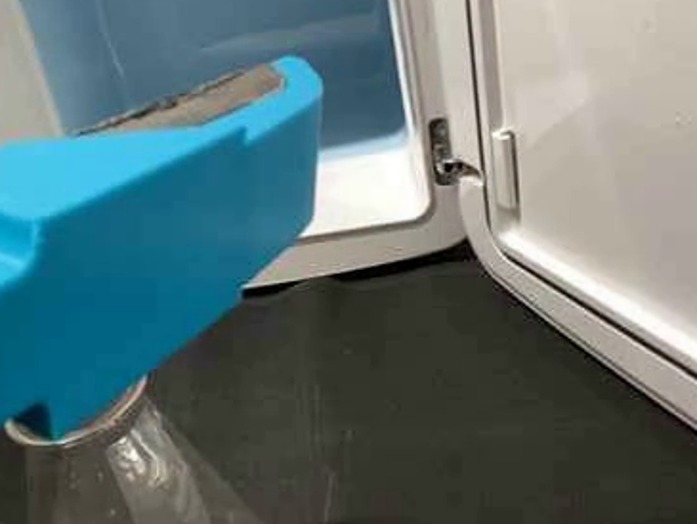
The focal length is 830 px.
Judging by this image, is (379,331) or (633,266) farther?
(379,331)

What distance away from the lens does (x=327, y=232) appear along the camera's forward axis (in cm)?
42.9

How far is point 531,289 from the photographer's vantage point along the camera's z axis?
376 millimetres

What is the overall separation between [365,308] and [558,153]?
12.8 centimetres

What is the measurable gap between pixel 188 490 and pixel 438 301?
17.6 cm

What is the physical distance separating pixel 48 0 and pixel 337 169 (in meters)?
0.188

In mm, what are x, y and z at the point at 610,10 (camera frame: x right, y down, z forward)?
(84, -82, 277)

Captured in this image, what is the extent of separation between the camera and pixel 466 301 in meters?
0.407

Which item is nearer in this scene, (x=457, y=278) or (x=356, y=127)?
(x=457, y=278)

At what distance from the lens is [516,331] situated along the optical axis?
382mm

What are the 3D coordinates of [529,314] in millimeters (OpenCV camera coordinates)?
(82, 24, 391)

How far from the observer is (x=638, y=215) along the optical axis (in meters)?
0.306

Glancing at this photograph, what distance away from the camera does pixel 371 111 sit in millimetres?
524

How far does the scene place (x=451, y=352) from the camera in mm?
378

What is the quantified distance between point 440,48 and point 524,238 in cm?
9.1

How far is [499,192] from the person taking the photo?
0.366m

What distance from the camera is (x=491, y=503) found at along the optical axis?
308 millimetres

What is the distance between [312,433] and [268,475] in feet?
0.087

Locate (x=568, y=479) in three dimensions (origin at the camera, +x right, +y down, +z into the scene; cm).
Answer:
(7.7, 7.7, 31.2)

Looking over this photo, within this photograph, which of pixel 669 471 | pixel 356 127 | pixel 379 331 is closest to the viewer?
pixel 669 471

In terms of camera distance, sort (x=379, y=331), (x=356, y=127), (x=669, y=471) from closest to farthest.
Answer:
(x=669, y=471) < (x=379, y=331) < (x=356, y=127)

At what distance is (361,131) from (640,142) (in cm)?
24.7

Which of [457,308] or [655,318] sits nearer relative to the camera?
[655,318]
